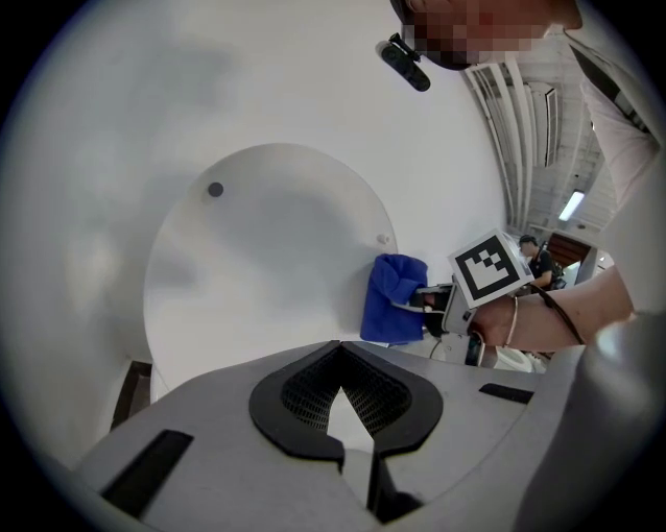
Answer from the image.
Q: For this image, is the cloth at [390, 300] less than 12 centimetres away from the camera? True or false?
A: false
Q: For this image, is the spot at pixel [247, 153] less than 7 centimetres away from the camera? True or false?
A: false
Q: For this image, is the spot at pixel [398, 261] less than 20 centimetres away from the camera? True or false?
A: false
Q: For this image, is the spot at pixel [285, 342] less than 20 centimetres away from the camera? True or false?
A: false
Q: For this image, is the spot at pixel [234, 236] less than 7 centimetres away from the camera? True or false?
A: false
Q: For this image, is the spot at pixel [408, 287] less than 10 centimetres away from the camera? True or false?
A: false
